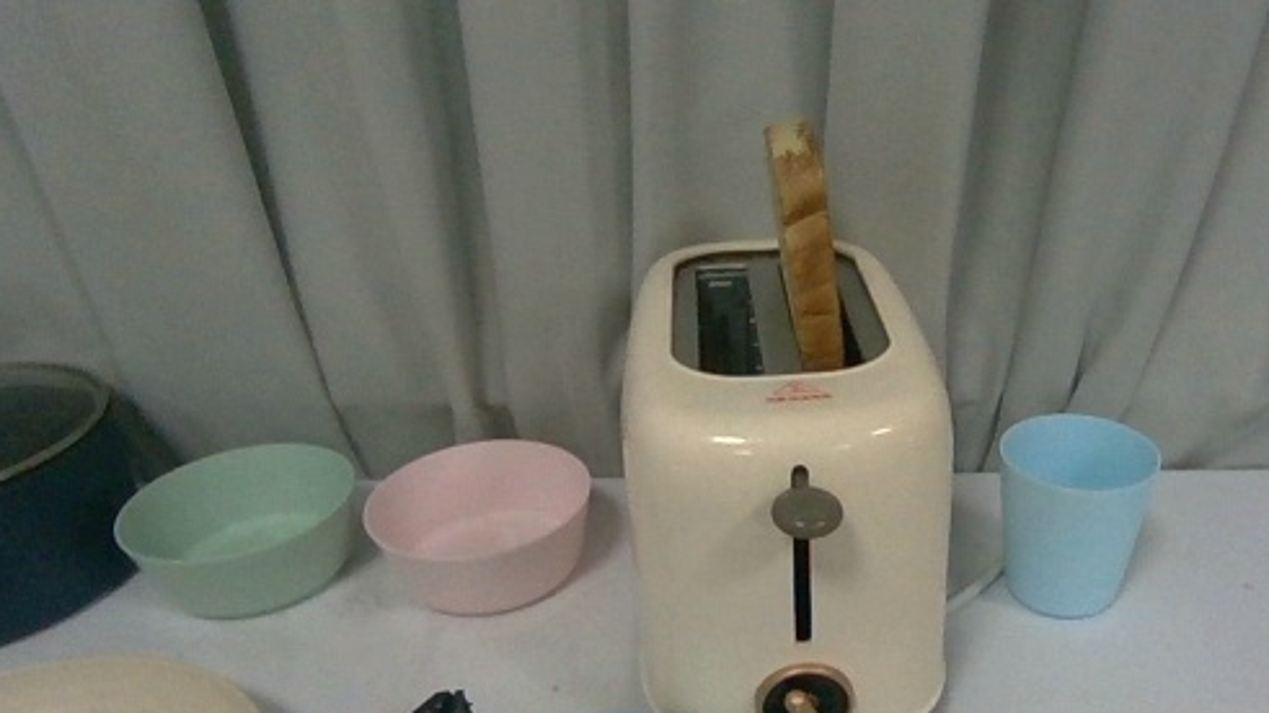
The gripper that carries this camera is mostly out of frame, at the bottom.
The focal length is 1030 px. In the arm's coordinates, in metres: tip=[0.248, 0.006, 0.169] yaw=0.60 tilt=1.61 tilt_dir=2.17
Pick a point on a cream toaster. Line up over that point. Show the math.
Cream toaster: pixel (789, 505)
Where the gripper would land: below the picture
Error right in the picture ~ -0.003 m
Error up in the picture ~ 0.232 m
Picture right, in the arm's axes = (cos(yaw), sin(yaw)) = (cos(0.60), sin(0.60)) = (0.825, 0.565)
Picture up, in the arm's axes = (-sin(yaw), cos(yaw)) = (-0.565, 0.825)
Move = error right * picture right + error up * picture up = -0.003 * (0.825, 0.565) + 0.232 * (-0.565, 0.825) = (-0.134, 0.190) m
Goal = tip + move = (0.248, 0.006) + (-0.134, 0.190) = (0.114, 0.196) m
Distance to move = sqrt((-0.134)**2 + 0.190**2) = 0.232 m
Lined up before moving (within 0.02 m)? 0.232 >= 0.02, so no
